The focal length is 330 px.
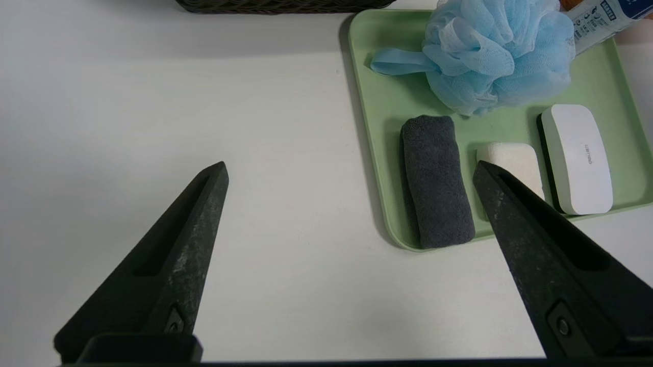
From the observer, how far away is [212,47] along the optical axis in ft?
1.077

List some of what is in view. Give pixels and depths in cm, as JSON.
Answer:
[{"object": "blue pouf", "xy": [500, 50], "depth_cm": 28.0}, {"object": "white oblong case", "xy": [576, 157], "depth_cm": 36.4}, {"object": "white soap bar", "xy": [512, 157], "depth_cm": 34.7}, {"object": "grey towel", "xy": [435, 201], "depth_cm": 30.3}]

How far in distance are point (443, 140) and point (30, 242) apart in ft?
1.197

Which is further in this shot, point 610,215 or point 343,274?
point 610,215

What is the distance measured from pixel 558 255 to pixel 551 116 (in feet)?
1.224

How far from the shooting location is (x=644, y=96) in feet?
1.482

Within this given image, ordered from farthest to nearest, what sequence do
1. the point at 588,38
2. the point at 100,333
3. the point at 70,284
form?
the point at 588,38 → the point at 70,284 → the point at 100,333

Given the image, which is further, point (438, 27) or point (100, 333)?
point (438, 27)

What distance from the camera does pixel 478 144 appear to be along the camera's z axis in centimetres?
37.4

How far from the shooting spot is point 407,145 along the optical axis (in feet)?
1.063

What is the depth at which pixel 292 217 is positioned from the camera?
313 mm

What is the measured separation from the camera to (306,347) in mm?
293

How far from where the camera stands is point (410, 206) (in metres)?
0.339

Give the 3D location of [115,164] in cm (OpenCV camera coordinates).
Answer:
(-18.3, -1.4, 28.7)

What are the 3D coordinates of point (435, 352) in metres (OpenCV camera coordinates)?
(0.110, 0.167, 0.318)

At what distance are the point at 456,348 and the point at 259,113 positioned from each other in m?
0.304

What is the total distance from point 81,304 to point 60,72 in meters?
0.204

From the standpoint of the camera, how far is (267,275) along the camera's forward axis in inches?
11.72
